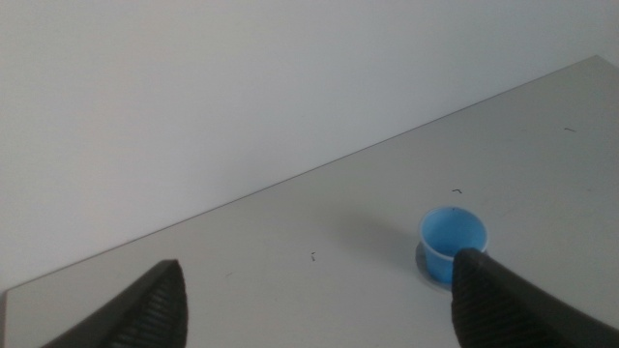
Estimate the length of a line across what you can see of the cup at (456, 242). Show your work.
Real span ≈ 7.6 cm
Edges: (424, 250), (487, 235)
Apparent span = √((487 − 424)² + (250 − 235)²) = 65 px
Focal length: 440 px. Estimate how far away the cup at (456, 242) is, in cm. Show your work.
Distance = focal length × real span ÷ apparent span = 440 × 7.6 ÷ 65 = 51.4 cm
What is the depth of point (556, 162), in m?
0.659
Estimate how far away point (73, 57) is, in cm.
44.4
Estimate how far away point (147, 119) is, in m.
0.517
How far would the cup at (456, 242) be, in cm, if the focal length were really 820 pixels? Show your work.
Distance = focal length × real span ÷ apparent span = 820 × 7.6 ÷ 65 = 95.9 cm
